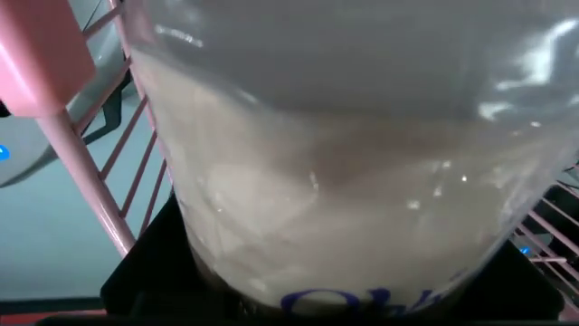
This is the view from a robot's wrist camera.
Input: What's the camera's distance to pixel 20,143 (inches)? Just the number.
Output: 25.0
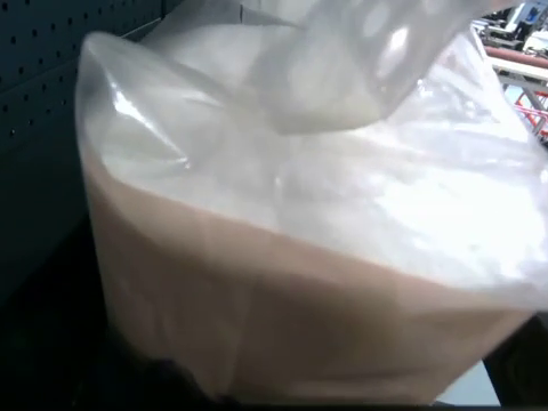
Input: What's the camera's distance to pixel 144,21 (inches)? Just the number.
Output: 19.0
